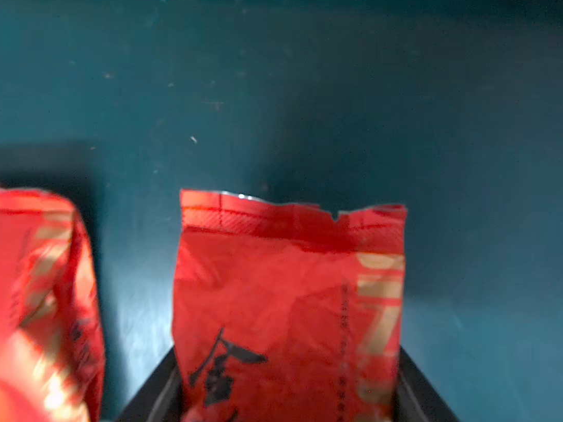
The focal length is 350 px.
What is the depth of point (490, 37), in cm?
12.1
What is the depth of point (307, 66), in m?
0.126
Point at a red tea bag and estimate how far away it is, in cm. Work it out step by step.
Position in the image: (289, 279)
Edges: (173, 336), (398, 347)
Span in pixels = √((398 − 173)² + (347 − 336)²) = 225 px
True span ≈ 4.6 cm
Distance = focal length × true span / span in pixels = 350 × 4.6 / 225 = 7.2 cm
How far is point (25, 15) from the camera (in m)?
0.132
